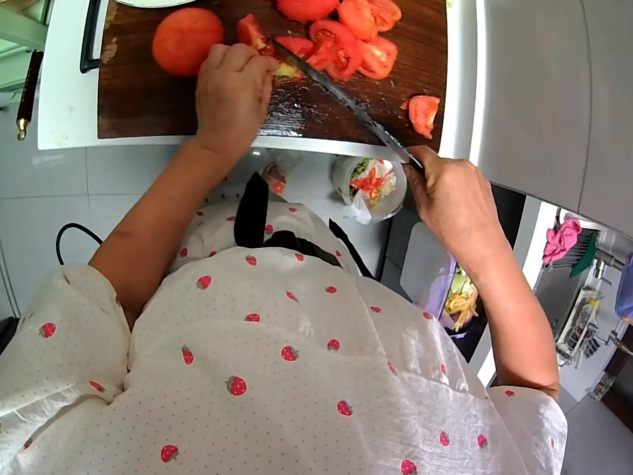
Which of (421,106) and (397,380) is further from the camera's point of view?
(421,106)

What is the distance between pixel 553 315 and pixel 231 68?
48.29 inches

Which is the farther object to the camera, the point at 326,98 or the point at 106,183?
the point at 106,183

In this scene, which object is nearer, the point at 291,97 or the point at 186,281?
the point at 186,281

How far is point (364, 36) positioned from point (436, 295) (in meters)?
0.619

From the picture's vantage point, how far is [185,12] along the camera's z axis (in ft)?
0.726

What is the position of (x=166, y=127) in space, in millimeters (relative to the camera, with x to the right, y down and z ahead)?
(-157, -118, 285)

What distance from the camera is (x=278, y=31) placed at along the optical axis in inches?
11.46

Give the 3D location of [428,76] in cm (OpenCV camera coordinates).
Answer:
(15.6, -21.4, 35.6)

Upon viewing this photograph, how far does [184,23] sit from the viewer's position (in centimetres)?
21.8

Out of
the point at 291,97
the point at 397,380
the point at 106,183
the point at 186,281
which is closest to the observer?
the point at 397,380

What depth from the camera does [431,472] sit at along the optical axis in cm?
11.8

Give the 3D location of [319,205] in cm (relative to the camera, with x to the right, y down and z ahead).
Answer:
(1.1, -13.2, 125.3)

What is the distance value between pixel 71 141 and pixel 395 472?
0.442 meters

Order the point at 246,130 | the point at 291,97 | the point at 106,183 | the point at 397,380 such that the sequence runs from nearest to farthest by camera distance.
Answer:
the point at 397,380 < the point at 246,130 < the point at 291,97 < the point at 106,183

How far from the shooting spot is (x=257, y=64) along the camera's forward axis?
0.829 ft

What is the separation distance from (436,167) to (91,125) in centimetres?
37.9

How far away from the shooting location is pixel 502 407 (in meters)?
0.208

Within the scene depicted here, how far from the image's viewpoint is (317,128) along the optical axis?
1.158 feet

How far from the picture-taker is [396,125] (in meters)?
0.371

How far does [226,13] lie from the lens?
0.256 m

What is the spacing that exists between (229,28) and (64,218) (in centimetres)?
110.3

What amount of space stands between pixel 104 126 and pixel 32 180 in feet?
3.286
